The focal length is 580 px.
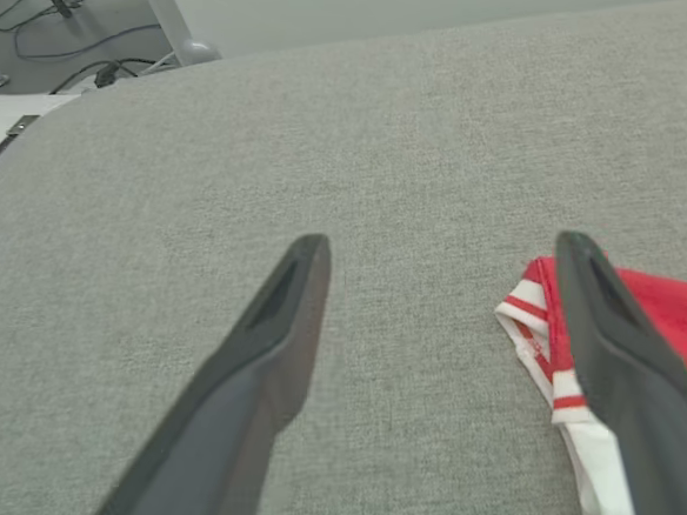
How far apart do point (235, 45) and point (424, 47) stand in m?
0.376

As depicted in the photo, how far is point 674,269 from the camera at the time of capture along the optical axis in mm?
212

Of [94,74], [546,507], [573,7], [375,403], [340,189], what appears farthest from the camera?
[94,74]

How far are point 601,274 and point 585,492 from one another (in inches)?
4.57

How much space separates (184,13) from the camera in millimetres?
653

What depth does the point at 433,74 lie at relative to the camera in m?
0.337

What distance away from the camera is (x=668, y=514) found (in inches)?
2.42

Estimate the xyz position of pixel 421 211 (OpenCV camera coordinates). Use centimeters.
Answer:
(3.7, -2.2, 26.4)

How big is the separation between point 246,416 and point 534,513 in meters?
0.141

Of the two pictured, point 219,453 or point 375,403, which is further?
point 375,403

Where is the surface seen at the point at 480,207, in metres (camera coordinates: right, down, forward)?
(0.063, -0.023, 0.257)

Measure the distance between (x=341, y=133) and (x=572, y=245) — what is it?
234 mm

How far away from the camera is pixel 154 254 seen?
294 millimetres

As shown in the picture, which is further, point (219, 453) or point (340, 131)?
point (340, 131)

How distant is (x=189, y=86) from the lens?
1.316 ft

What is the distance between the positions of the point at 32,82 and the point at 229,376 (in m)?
1.397

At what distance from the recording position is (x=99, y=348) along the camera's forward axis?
26.7 cm

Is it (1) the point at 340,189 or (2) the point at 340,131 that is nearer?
(1) the point at 340,189

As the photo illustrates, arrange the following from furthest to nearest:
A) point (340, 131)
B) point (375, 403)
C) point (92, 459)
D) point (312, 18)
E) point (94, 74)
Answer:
point (94, 74) → point (312, 18) → point (340, 131) → point (92, 459) → point (375, 403)

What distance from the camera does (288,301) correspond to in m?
0.090

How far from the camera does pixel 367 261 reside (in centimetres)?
25.4

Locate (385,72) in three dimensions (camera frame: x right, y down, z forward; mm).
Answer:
(27, -117, 352)
